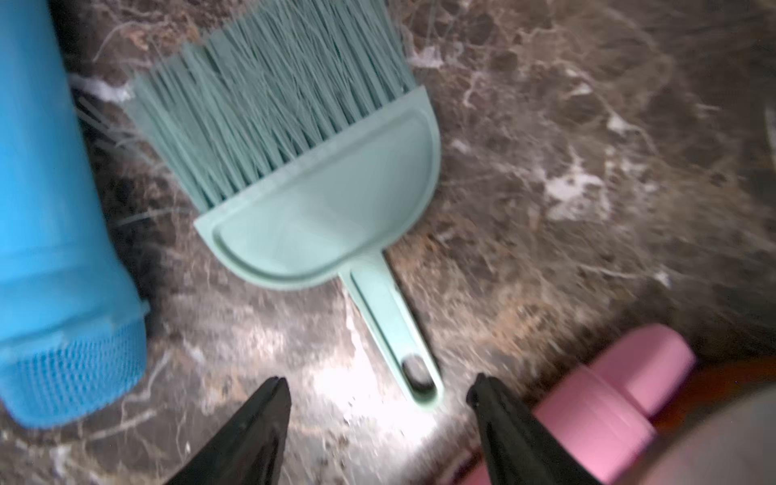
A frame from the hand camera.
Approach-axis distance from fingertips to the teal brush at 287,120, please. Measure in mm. About 78 millimetres.
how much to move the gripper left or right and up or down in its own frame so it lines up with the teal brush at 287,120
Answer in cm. You'd move 4.5 centimetres left and 7.5 centimetres up.
